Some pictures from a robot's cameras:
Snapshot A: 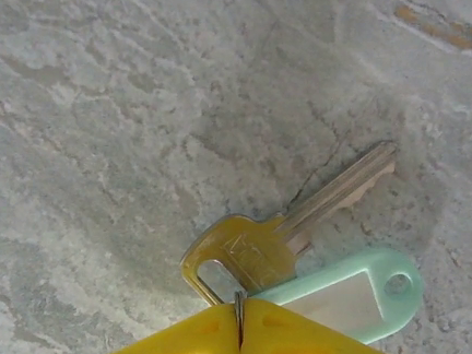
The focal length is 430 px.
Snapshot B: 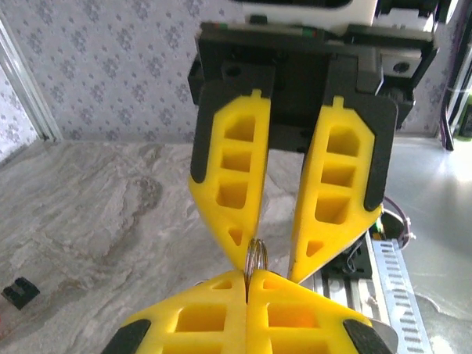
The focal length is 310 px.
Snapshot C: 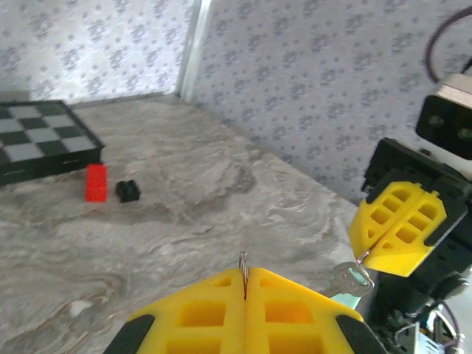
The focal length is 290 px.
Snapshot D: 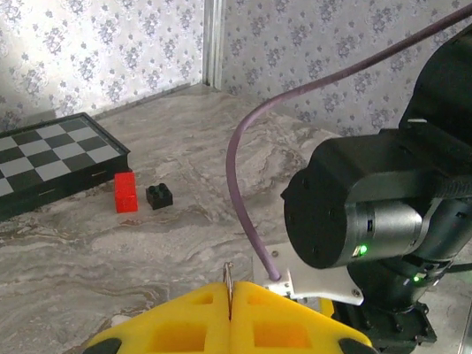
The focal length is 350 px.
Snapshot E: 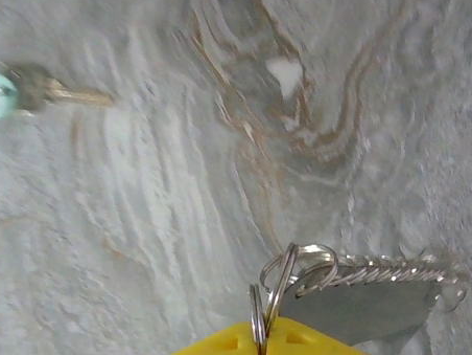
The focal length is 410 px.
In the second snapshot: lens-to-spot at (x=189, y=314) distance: 7.2 centimeters
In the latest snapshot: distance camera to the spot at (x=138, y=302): 19.7 centimeters
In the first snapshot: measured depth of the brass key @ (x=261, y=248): 9.7 centimeters
